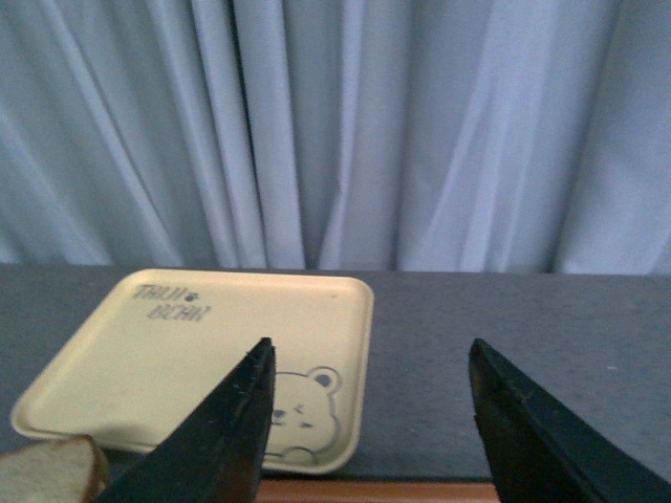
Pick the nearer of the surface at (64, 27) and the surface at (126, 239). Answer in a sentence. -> The surface at (64, 27) is nearer the lens.
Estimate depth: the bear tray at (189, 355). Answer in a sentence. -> It's about 423 mm away.
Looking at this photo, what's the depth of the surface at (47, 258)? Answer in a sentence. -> The depth is 590 mm.
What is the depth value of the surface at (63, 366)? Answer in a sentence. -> The camera is 419 mm from the surface at (63, 366).
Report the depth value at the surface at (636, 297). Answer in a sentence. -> The depth is 444 mm.
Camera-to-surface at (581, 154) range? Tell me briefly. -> 419 mm or so.
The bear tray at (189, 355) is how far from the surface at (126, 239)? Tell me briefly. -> Just about 221 mm.
